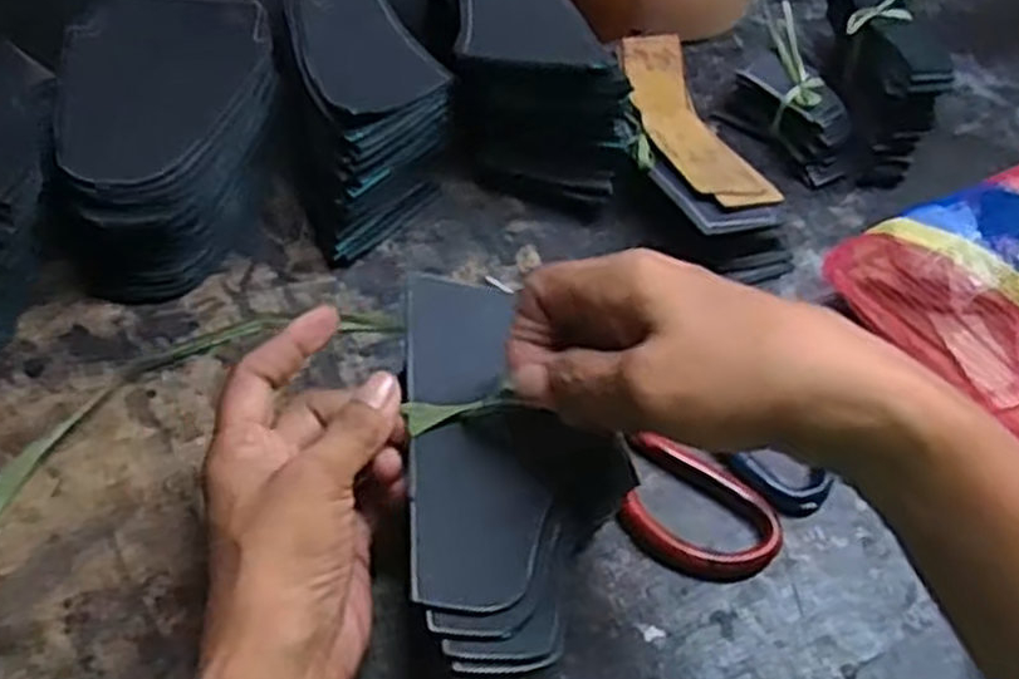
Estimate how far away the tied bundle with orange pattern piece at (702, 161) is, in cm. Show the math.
Edge pixels: (621, 39), (780, 277)
True size: about 16.6 cm
Size in the image = sqrt((780 - 621)^2 + (277 - 39)^2) = 286 px
Focal length: about 980 px
Depth = focal length * true size / size in the image = 980 * 16.6 / 286 = 56.9 cm
